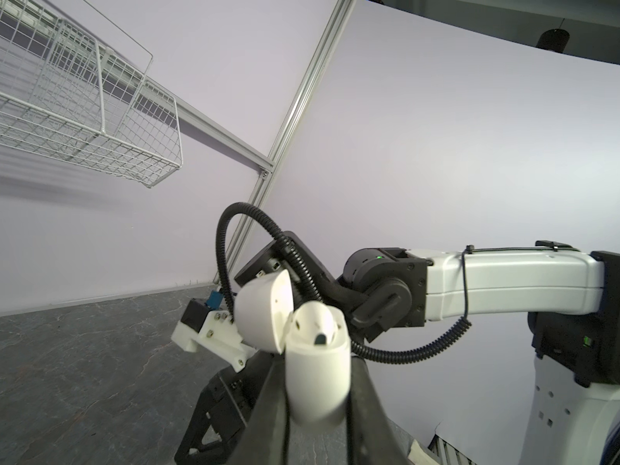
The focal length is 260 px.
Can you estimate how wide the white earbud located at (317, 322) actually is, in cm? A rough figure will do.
That'd be about 2 cm.
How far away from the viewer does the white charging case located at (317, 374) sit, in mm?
Looks like 72 mm.
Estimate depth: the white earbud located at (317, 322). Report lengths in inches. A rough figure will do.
It's roughly 3 in from the lens.
